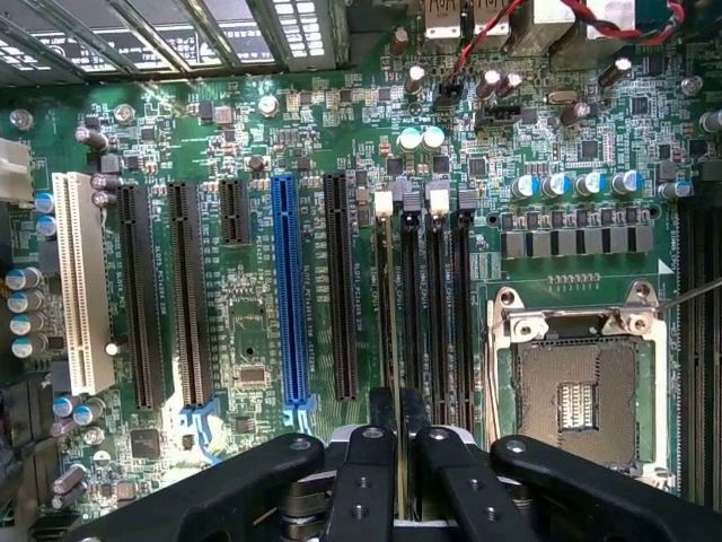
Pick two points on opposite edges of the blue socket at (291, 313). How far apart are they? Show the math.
Real size ≈ 9.0 cm
Opposite edges: (283, 174), (297, 407)
Size in pixels = √((297 - 283)² + (407 - 174)²) = 233 px
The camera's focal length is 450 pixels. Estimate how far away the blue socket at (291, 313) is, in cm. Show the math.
Depth = focal length × real size / size in pixels = 450 × 9.0 / 233 = 17.4 cm
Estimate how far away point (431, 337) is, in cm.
18.0
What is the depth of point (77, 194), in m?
0.163
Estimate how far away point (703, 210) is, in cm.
17.4
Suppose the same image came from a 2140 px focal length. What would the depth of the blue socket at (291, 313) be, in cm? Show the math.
Depth = focal length × real size / size in pixels = 2140 × 9.0 / 233 = 82.7 cm
